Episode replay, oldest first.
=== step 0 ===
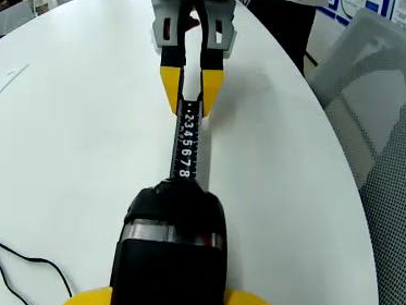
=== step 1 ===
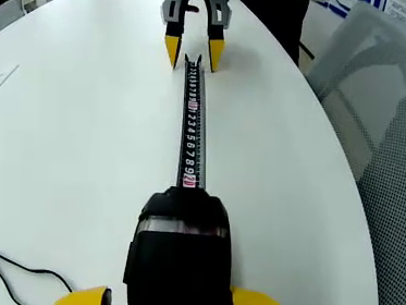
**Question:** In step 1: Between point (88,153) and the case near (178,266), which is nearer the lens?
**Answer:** the case near (178,266)

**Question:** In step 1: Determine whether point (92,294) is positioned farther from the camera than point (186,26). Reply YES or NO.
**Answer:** NO

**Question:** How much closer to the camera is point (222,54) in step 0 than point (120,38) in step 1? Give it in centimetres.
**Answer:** 20.6 centimeters

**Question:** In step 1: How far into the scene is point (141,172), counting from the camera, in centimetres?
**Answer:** about 20.5 centimeters

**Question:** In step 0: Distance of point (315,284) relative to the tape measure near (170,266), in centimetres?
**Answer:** about 13.5 centimeters

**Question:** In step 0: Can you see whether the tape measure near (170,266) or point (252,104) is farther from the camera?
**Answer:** point (252,104)

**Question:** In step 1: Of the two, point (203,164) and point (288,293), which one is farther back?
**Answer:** point (203,164)

